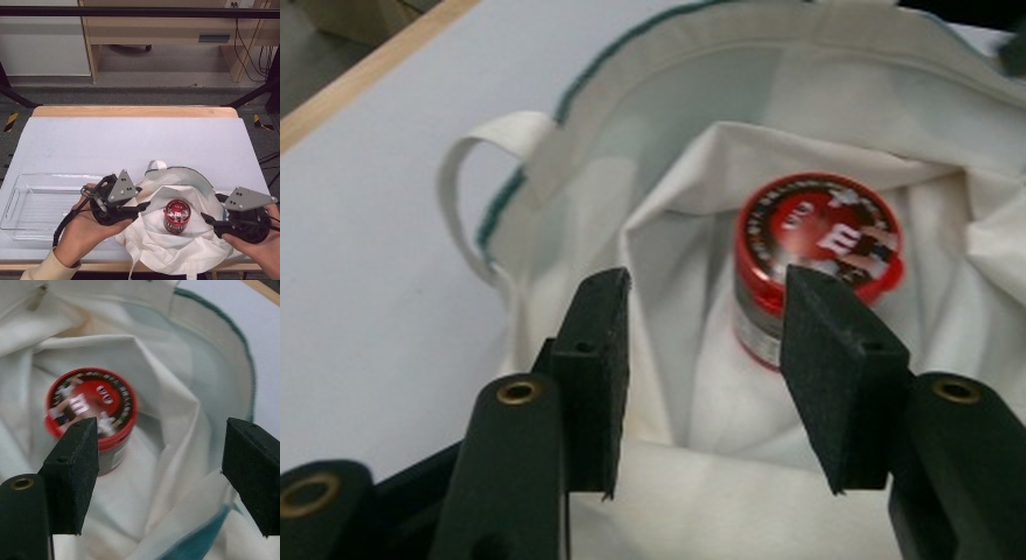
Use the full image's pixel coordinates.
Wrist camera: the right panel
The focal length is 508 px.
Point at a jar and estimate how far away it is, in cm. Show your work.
Position in the image: (819, 250)
Opposite edges: (738, 298), (883, 200)
Span in pixels = √((883 − 738)² + (298 − 200)²) = 175 px
Real span ≈ 7.0 cm
Depth = focal length × real span / span in pixels = 508 × 7.0 / 175 = 20.3 cm
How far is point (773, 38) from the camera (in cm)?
23.2
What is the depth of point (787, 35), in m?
0.230
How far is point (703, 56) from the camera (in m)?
0.233
